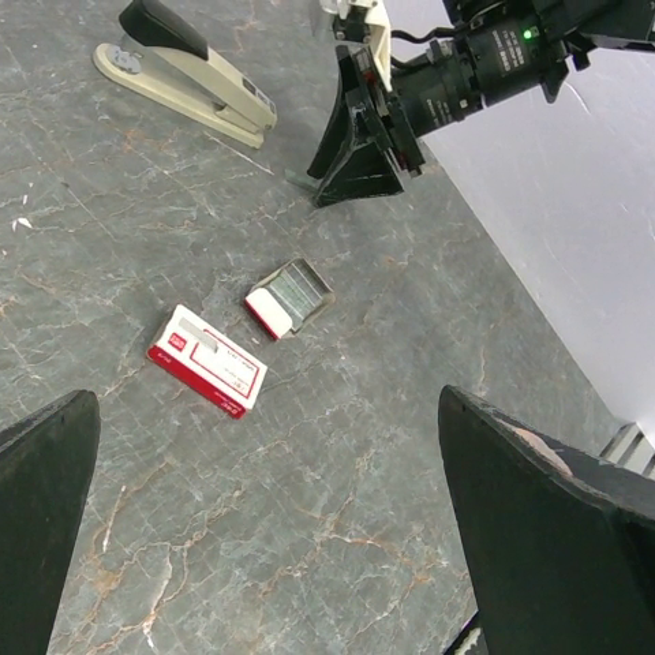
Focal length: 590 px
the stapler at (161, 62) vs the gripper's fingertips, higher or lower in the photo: higher
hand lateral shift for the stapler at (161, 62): 8.7 centimeters left
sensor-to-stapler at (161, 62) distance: 48.0 centimeters
